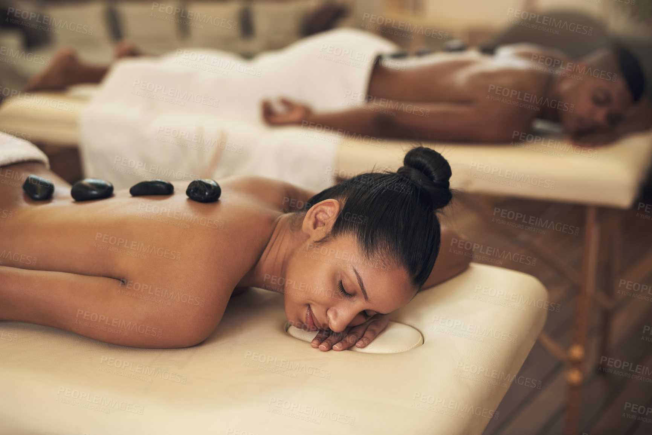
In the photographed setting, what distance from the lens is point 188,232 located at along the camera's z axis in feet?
2.60

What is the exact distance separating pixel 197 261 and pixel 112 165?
1.18m

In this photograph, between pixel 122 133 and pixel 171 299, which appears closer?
pixel 171 299

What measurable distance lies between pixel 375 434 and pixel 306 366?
0.15 metres

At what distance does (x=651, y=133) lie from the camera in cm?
162

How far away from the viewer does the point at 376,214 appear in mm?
769

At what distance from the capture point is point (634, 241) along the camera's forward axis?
2.49 m

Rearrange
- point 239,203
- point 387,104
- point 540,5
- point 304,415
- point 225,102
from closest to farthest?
point 304,415, point 239,203, point 387,104, point 225,102, point 540,5

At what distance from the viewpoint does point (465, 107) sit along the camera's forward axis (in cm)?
158

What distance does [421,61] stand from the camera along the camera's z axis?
182 cm

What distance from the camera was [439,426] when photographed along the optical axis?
64cm

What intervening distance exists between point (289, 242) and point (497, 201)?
2.26 metres

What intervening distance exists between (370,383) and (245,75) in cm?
148

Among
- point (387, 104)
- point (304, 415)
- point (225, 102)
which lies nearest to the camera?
point (304, 415)

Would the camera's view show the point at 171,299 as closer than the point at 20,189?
Yes

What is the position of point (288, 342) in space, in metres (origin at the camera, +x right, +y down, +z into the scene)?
(-0.06, 0.18, 0.80)

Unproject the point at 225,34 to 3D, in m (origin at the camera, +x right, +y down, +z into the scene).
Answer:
(-0.80, -1.46, 4.27)

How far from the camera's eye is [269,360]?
74 cm

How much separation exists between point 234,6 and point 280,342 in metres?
3.95

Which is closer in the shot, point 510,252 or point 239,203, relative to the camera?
point 239,203

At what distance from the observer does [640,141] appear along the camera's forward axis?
1532mm

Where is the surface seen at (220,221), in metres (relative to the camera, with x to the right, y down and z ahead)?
(-0.16, 0.01, 0.82)

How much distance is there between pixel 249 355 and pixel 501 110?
112 centimetres
